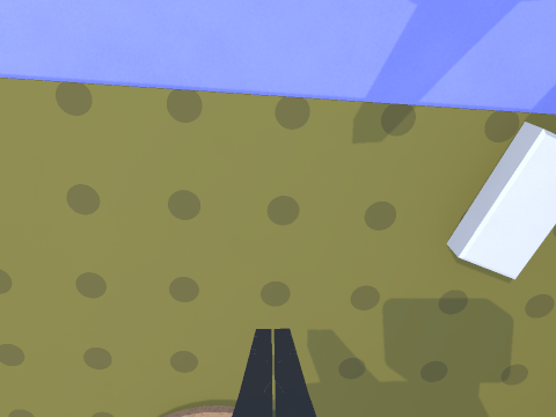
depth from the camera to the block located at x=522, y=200 0.168 m
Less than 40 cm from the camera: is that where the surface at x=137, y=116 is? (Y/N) Y
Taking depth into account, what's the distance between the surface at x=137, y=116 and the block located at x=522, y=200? 0.143 m
